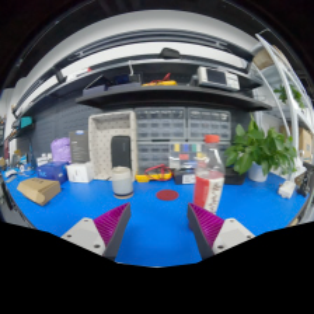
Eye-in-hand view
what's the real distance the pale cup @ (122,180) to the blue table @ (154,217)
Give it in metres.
roughly 0.175m
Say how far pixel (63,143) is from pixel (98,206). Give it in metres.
roughly 0.527m
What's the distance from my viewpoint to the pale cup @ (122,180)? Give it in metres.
roughly 0.416m
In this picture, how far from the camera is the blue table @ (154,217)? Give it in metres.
roughly 0.325m
